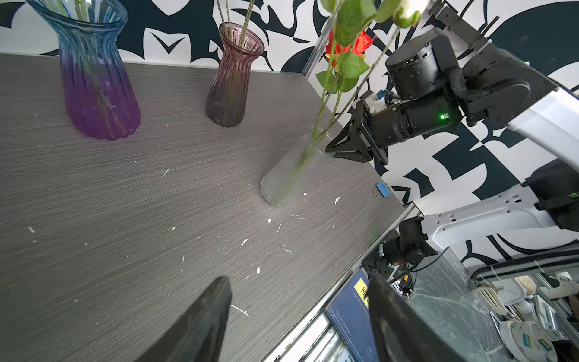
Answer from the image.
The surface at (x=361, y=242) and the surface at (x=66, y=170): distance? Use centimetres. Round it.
65 cm
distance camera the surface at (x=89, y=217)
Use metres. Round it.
It's roughly 0.33 m from the lens.
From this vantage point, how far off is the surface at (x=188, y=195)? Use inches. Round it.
It's roughly 17 in from the lens.
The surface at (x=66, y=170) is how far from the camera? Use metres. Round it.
The surface at (x=66, y=170) sits about 0.35 m away.
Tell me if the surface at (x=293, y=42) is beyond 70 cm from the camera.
yes
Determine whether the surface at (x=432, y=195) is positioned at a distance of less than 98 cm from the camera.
yes
